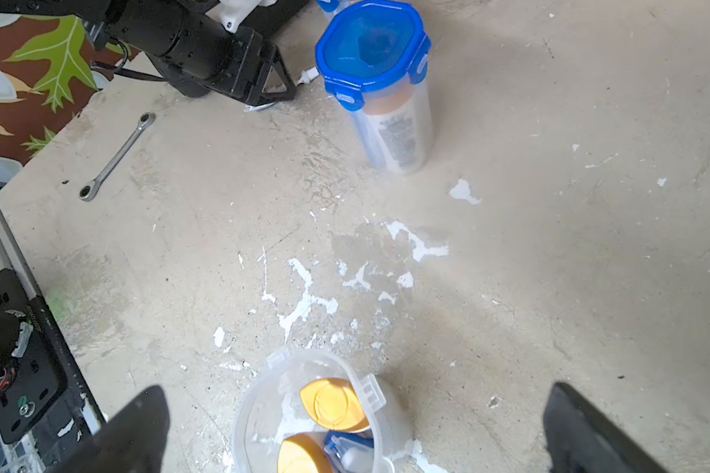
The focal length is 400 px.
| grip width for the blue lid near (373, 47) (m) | 0.083 |
